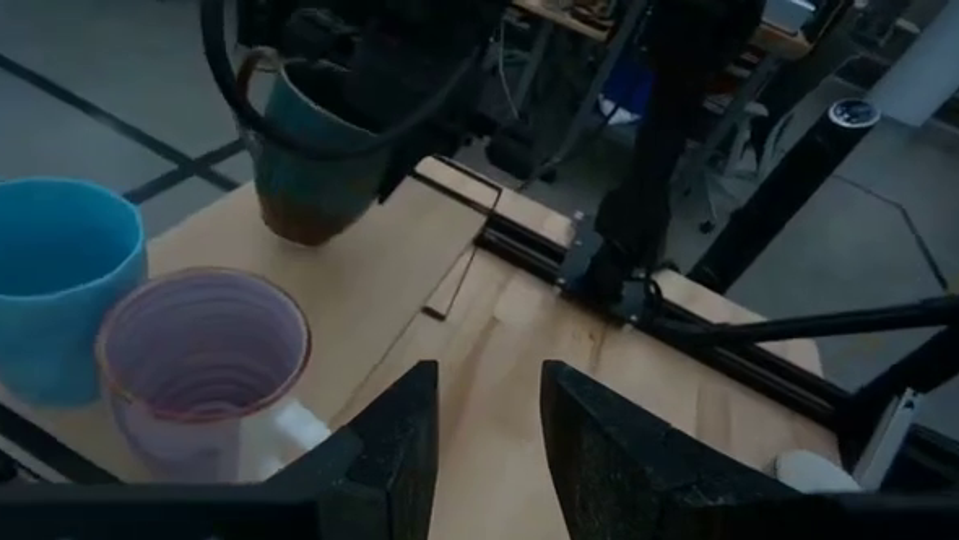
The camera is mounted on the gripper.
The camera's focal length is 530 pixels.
Operator: Left of the end effector or right of it, where's the dark brown mug at pixel (x=311, y=194)?
Robot: Left
Operator: Project the fingertip-to-dark brown mug at pixel (x=311, y=194) vector onto the approach axis: how long is it in metres? A rough figure will do.
Robot: Approximately 0.27 m
